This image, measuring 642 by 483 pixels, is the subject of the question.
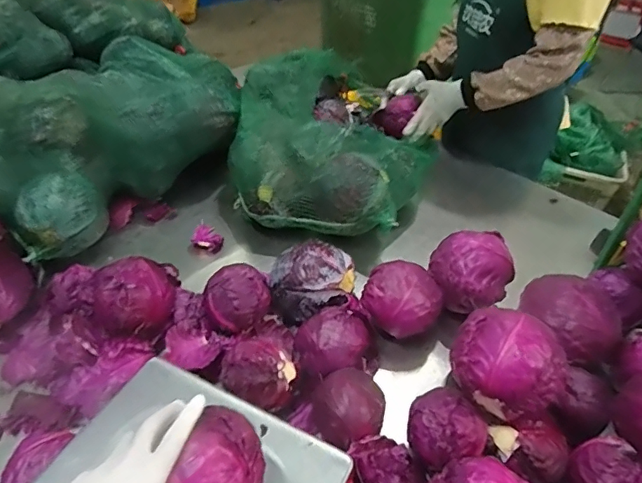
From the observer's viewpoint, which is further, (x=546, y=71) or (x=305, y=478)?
(x=546, y=71)

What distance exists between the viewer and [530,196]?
122.6cm

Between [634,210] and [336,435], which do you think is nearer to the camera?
[336,435]

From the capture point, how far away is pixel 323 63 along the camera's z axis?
1.298 metres

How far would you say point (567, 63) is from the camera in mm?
1065

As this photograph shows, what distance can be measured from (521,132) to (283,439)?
1.061 metres

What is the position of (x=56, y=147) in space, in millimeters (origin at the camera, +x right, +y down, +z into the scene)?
(-463, -165, 859)

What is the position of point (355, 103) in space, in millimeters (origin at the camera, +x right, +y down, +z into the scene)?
(104, -421, 1494)

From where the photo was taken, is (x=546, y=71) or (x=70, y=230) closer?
(x=70, y=230)

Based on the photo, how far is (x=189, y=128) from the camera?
1.029 m

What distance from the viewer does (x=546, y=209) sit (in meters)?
1.192

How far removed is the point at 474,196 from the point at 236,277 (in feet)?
2.509

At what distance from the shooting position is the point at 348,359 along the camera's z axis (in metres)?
0.710

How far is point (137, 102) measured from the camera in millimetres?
999

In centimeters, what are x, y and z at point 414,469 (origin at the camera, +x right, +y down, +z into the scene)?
(11.8, 28.7, 61.9)

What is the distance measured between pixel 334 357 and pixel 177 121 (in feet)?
1.974

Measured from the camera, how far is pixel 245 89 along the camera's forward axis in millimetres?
1282

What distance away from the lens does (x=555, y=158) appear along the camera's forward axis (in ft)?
7.302

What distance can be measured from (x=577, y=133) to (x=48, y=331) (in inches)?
87.94

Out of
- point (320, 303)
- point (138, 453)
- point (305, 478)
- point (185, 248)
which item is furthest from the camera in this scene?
point (185, 248)

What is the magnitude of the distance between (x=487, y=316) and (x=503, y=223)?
54.6cm

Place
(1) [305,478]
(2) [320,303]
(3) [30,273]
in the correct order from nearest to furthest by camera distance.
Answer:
(1) [305,478] < (2) [320,303] < (3) [30,273]

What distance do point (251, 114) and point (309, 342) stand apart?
649 millimetres
